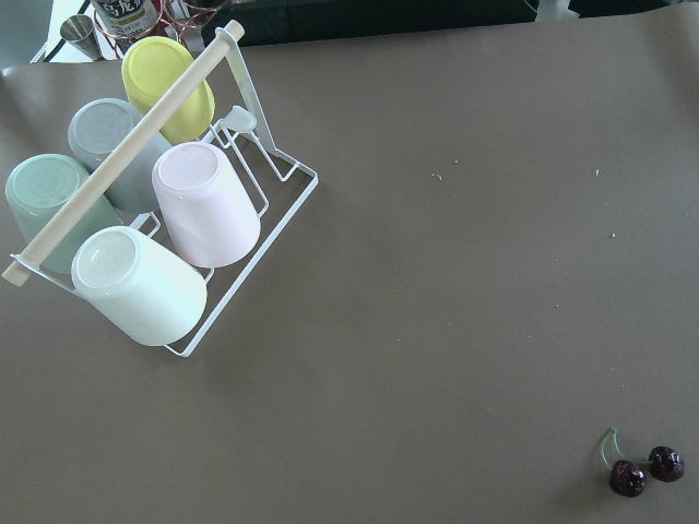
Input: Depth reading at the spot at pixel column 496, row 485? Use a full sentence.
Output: Seen from the camera, the spot at pixel column 496, row 485 lies at a depth of 44.0 centimetres.
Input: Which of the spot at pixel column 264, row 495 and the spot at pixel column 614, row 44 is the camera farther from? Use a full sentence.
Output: Seen from the camera, of the spot at pixel column 264, row 495 and the spot at pixel column 614, row 44 the further one is the spot at pixel column 614, row 44.
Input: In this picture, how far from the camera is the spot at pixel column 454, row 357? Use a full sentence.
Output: The distance from the camera to the spot at pixel column 454, row 357 is 47.6 centimetres.
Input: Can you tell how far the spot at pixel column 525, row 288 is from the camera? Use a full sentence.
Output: The depth of the spot at pixel column 525, row 288 is 49.4 centimetres.
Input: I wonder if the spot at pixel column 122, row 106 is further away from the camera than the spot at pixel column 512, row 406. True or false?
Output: false
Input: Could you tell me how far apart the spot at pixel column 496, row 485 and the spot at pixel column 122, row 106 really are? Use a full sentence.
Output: The spot at pixel column 496, row 485 and the spot at pixel column 122, row 106 sit about 43.6 centimetres from each other.
